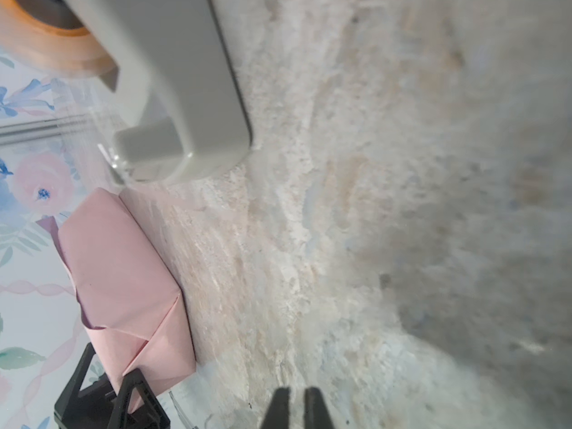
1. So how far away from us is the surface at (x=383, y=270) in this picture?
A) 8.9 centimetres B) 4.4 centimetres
A) 8.9 centimetres
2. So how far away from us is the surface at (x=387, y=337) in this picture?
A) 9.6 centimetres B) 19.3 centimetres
A) 9.6 centimetres
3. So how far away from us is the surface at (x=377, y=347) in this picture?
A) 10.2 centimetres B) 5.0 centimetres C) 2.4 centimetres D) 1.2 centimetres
A) 10.2 centimetres
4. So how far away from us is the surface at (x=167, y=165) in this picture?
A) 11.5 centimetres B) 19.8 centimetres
A) 11.5 centimetres
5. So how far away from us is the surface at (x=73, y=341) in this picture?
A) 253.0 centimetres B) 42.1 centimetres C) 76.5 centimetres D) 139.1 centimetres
C) 76.5 centimetres
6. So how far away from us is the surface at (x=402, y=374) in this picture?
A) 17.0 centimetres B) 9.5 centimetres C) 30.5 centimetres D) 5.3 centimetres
B) 9.5 centimetres
